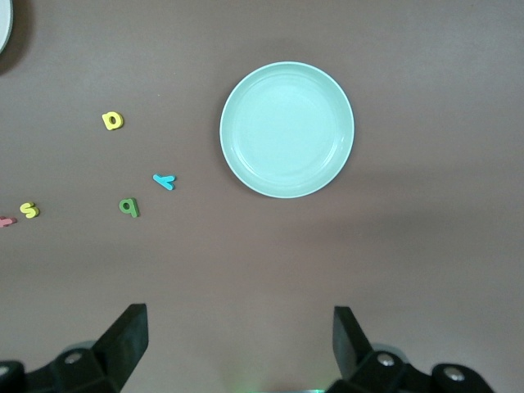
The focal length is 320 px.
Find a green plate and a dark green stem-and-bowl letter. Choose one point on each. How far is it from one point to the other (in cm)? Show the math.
Green plate: pixel (286, 129), depth ≈ 48.6 cm
Dark green stem-and-bowl letter: pixel (129, 206), depth ≈ 51.1 cm
Gap in the image plane ≈ 27.8 cm
Depth gap = 51.1 − 48.6 = 2.5 cm
Total distance = √(gap in the image plane² + depth gap²) = √(27.8² + 2.5²) = 27.9 cm
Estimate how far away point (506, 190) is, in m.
0.53
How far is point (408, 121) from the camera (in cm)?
49.3
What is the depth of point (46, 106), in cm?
47.0
